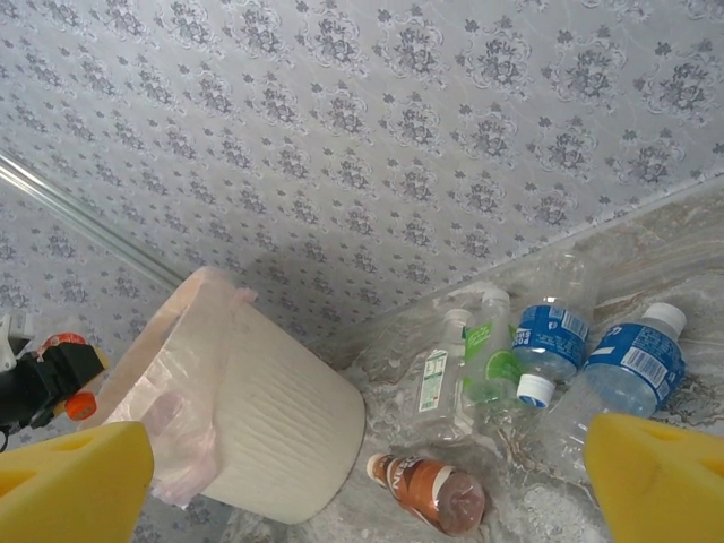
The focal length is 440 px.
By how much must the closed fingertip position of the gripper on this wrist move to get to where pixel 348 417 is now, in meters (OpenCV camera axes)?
(-0.021, 0.166, 0.516)

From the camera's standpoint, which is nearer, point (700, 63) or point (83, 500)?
point (83, 500)

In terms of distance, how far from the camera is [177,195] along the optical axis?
72.6cm

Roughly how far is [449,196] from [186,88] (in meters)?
0.37

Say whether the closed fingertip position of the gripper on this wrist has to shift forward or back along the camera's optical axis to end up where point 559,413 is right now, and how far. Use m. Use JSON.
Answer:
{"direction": "forward", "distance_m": 0.245}

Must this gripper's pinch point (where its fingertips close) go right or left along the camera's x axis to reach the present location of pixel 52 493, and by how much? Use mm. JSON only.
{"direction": "left", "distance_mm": 48}

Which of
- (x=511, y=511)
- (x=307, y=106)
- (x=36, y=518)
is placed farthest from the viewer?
(x=307, y=106)

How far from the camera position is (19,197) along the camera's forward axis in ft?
2.53

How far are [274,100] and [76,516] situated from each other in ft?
1.77

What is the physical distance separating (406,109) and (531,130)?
0.14 meters

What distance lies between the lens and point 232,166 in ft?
2.12

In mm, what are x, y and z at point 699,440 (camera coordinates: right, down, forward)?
(58, 29, 75)

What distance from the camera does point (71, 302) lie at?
771 mm

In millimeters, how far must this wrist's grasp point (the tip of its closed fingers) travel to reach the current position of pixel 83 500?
52

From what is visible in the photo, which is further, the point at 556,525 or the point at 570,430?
the point at 556,525

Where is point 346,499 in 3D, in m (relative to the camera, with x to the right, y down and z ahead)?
(-0.022, 0.292, 0.564)

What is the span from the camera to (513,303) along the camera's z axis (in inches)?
21.94

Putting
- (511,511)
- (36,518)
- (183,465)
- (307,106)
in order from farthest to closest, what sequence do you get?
(307,106) → (183,465) → (511,511) → (36,518)

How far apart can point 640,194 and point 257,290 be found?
657mm

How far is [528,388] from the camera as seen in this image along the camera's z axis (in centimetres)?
40.7

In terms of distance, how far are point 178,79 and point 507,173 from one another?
430 millimetres

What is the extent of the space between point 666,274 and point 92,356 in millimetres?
591

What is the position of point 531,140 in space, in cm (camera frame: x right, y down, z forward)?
(18.9, -14.8, 49.5)

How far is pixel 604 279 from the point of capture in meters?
0.47

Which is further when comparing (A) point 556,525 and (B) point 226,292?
(B) point 226,292

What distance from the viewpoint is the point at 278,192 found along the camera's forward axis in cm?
66.0

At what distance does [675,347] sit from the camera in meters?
0.34
